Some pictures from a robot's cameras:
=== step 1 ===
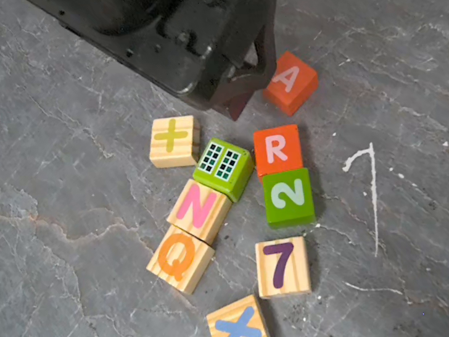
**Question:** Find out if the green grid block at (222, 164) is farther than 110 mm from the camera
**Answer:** yes

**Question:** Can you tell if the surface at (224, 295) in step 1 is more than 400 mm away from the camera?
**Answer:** no

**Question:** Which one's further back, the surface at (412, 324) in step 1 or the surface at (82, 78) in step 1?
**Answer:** surface at (82, 78) in step 1

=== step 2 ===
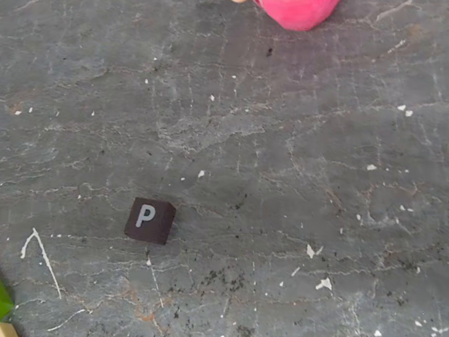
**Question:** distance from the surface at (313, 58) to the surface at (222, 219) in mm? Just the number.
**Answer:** 153

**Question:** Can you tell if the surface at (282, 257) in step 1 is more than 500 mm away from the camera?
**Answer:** no

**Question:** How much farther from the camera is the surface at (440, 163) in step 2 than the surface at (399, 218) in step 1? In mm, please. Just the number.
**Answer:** 48

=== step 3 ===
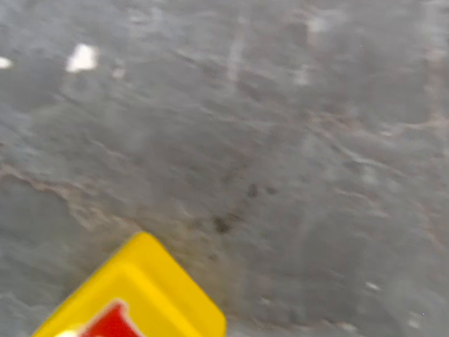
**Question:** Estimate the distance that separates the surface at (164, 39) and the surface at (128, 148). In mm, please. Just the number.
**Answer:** 23

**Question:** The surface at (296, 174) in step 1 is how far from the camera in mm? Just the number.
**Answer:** 252

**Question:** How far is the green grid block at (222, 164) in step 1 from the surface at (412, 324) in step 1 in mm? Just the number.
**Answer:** 143

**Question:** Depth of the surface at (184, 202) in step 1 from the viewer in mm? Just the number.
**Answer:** 269

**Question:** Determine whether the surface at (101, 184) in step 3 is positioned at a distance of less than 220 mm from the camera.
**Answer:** yes

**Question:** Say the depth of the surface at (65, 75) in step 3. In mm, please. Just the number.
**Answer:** 95

